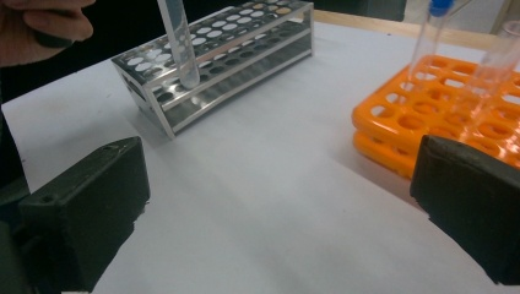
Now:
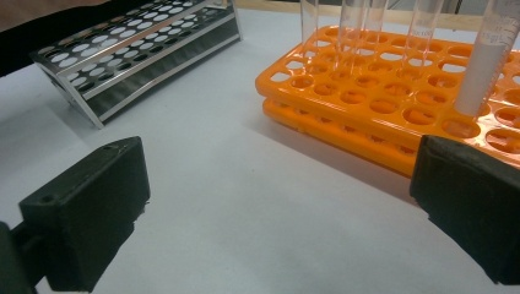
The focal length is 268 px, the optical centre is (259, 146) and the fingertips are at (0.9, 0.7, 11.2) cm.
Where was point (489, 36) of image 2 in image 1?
out of view
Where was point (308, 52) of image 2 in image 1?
[410, 84]
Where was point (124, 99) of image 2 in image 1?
[197, 111]
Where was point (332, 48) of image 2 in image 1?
[439, 83]
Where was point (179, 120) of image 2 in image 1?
[255, 140]
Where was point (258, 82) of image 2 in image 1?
[355, 113]
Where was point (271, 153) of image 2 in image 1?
[362, 193]
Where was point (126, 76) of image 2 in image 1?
[203, 89]
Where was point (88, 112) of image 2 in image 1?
[163, 121]
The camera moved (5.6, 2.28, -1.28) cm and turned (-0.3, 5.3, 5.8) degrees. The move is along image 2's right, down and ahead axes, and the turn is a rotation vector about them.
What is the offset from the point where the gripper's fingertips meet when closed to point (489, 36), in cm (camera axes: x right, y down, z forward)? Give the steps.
Same point in image 1: out of view, so can't triangulate
Estimated depth ≈ 13.5 cm
Right of the camera = (x - centre x) * depth / focal length = (489 - 259) * 13.5 / 268 = 11.6 cm
Down from the camera = (y - centre y) * depth / focal length = (36 - 146) * 13.5 / 268 = -5.5 cm
From the fingertips = (right, down, depth) - fingertips = (11.6, -5.5, 13.5) - (0.9, 0.7, 11.2) = (10.7, -6.2, 2.3) cm
Would closing now pinch that exact spot? no
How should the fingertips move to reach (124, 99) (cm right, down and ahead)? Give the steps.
Same point in image 1: (197, 111)
Lens distortion: small
Without the rotation = (197, 111) rotated by (0.3, -5.3, -5.8) degrees = (167, 117)
Shift in x = 167 - 124 = 43 px
Pixels from centre = 167 - 259 = -92 px
Depth = (focal length * move right - pixels from centre * move ahead) / shift = (268 * 5.6 - (-92) * (-1.28)) / 43 = (1500.8 - 117.76) / 43 = 1383.04 / 43 = 32.2 cm
Right of the camera = (x - centre x) * depth / focal length = (124 - 259) * 32.2 / 268 = -16.2 cm
Down from the camera = (y - centre y) * depth / focal length = (99 - 146) * 32.2 / 268 = -5.6 cm
From the fingertips = (right, down, depth) - fingertips = (-16.2, -5.6, 32.2) - (0.9, 0.7, 11.2) = (-17.1, -6.3, 21.0) cm
Would closing now pinch that exact spot? no
